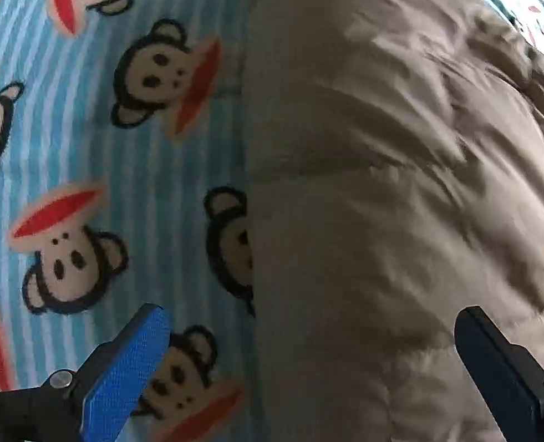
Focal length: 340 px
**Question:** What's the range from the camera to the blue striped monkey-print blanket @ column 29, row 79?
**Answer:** ~17.7 centimetres

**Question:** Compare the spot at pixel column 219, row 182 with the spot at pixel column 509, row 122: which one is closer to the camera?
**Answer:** the spot at pixel column 509, row 122

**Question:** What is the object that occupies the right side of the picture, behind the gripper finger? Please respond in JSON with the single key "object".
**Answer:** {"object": "greyish-brown quilted fabric item"}

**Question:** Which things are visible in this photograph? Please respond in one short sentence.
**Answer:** The photograph shows a blue striped fabric with a monkey print, a greyish-brown quilted fabric item and two dark gripper fingers.

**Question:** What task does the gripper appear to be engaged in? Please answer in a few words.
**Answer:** Possibly handling fabric items

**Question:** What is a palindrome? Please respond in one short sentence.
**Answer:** A palindrome is a word or phrase that reads the same forwards and backwards.

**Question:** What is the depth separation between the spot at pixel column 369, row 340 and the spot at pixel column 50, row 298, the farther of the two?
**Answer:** ~5.8 centimetres

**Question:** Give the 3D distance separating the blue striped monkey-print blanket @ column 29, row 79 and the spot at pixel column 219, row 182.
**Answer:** ~16.0 centimetres

